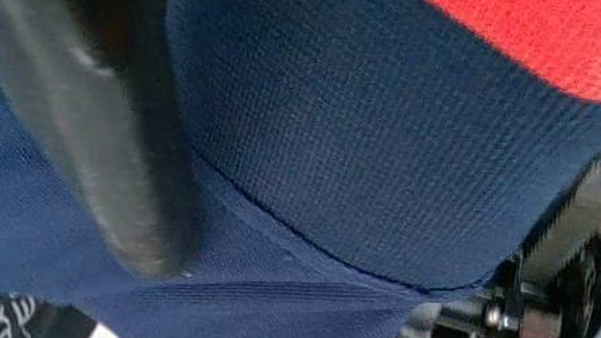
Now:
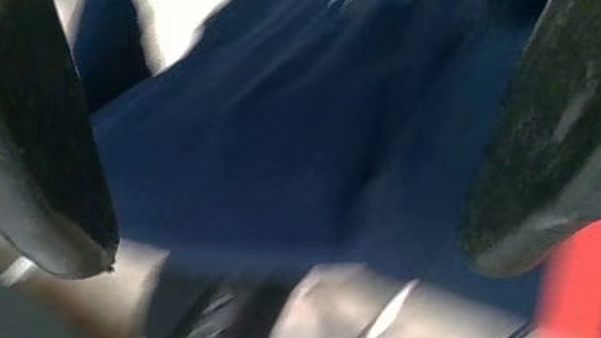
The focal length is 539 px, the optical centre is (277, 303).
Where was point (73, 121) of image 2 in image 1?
on the gripper
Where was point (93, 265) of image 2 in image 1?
on the gripper
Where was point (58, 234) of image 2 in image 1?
on the gripper
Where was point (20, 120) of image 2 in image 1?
on the gripper
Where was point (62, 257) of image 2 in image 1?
on the gripper
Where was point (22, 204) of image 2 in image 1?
on the gripper
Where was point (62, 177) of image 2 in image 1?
on the gripper
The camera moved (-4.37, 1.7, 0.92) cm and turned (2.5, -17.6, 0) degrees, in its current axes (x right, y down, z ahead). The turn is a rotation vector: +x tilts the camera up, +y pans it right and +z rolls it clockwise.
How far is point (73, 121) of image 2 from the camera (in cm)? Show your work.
Same point in image 1: it moves with the camera, so can't triangulate
Estimated depth: about 7.7 cm
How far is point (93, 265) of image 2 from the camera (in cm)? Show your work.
Same point in image 1: it moves with the camera, so can't triangulate
Estimated depth: about 9.1 cm
